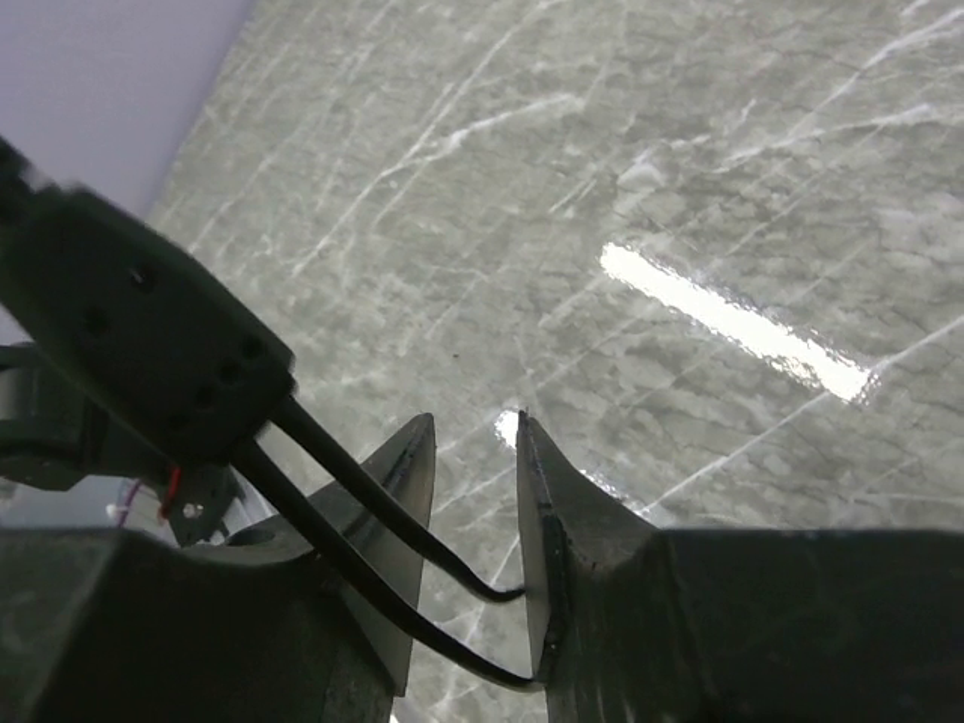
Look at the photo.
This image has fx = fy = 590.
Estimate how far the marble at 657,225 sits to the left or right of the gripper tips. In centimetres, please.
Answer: right by 8 centimetres
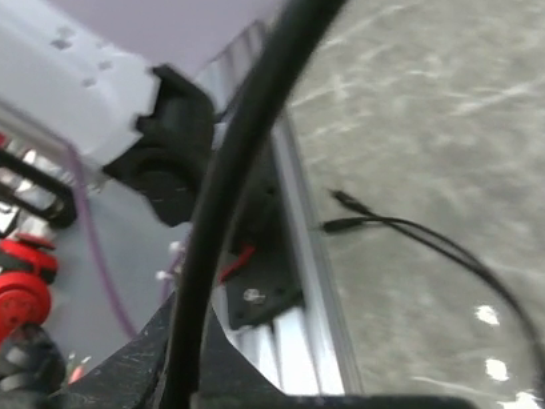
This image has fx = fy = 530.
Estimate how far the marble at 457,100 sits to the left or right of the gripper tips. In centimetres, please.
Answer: right by 17 centimetres
